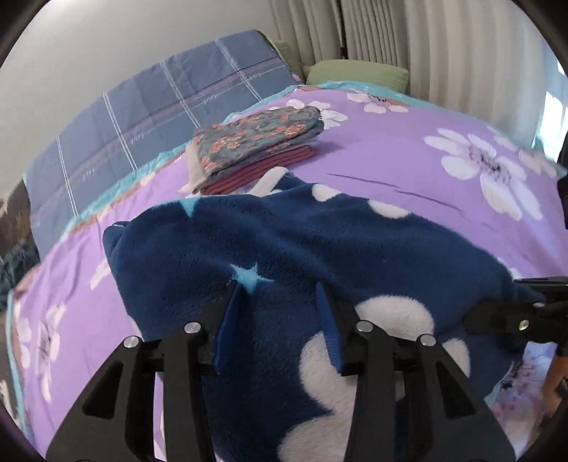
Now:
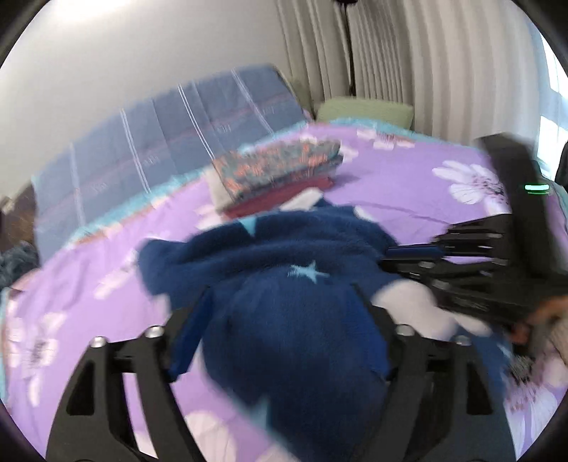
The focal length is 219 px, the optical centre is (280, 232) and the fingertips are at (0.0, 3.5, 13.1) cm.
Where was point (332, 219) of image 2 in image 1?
[282, 205]
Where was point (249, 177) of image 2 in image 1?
[224, 152]
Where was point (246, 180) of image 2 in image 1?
[219, 156]
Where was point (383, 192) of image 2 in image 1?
[368, 162]
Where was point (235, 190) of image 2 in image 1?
[208, 167]
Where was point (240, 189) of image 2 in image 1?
[212, 167]
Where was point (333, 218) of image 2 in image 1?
[284, 203]
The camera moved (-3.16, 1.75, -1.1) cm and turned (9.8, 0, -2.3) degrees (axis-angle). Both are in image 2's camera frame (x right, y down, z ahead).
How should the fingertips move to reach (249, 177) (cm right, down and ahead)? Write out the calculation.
Match in image 1: (224, 152)
Lens distortion: too large to triangulate
Depth ≈ 32.0 cm
Right of the camera ≈ -4.7 cm
Down from the camera ≈ -8.4 cm
From the fingertips = (right, down, depth) - fingertips = (-4.7, -8.4, 32.0) - (0.0, 3.5, 13.1) = (-4.7, -11.9, 18.9) cm
If I closed now, would that point be between the fingertips? no
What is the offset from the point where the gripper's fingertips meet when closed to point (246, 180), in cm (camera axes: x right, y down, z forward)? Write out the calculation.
Match in image 1: (219, 156)
Lens distortion: too large to triangulate
Depth ≈ 31.3 cm
Right of the camera ≈ -5.1 cm
Down from the camera ≈ -7.7 cm
From the fingertips = (right, down, depth) - fingertips = (-5.1, -7.7, 31.3) - (0.0, 3.5, 13.1) = (-5.1, -11.2, 18.2) cm
If I closed now, would that point be between the fingertips? no
